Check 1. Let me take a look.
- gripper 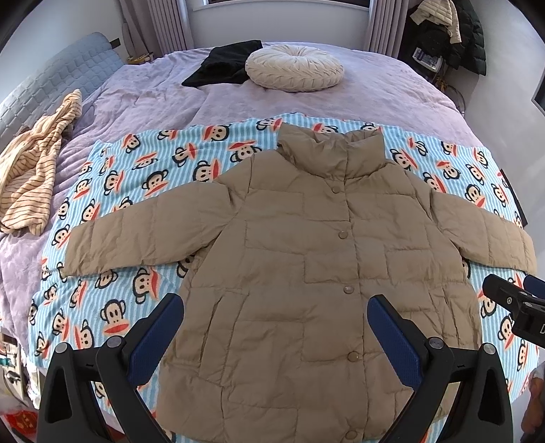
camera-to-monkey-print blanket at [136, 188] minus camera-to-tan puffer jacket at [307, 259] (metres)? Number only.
0.136
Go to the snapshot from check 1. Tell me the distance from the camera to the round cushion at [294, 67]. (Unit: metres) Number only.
0.580
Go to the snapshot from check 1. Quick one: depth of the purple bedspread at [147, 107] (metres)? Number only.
0.722
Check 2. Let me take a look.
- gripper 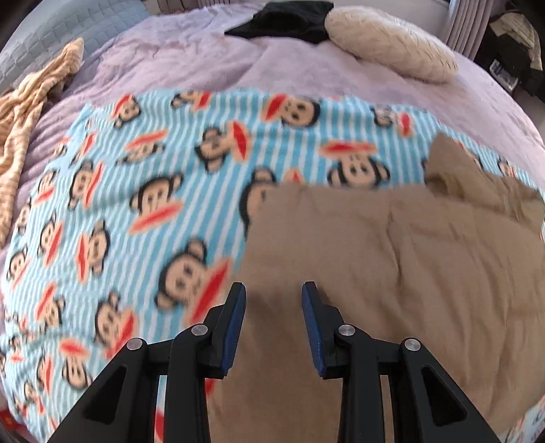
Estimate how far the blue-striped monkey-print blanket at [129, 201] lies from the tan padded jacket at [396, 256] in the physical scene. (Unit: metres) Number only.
0.283
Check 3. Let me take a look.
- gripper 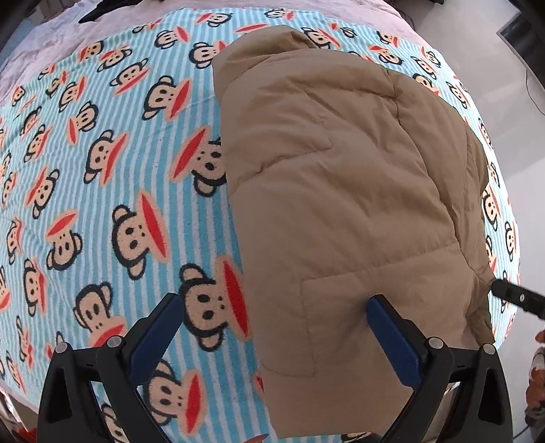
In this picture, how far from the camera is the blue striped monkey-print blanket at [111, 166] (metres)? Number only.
0.206
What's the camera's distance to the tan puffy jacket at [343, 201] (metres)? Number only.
0.111
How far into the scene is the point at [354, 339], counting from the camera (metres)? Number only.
0.099
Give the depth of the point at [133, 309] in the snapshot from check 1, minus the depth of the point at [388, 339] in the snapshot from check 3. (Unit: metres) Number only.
0.250
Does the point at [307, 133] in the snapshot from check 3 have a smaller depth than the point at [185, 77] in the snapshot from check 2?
yes
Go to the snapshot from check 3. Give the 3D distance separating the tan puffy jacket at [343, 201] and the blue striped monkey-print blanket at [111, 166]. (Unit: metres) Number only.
0.254
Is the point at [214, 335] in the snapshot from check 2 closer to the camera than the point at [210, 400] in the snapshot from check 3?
yes
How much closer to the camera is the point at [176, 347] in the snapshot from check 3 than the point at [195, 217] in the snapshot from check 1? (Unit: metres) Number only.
0.224
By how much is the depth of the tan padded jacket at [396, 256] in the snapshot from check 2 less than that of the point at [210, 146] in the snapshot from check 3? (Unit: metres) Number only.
0.084
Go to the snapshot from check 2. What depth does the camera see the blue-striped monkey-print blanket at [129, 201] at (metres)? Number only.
0.229
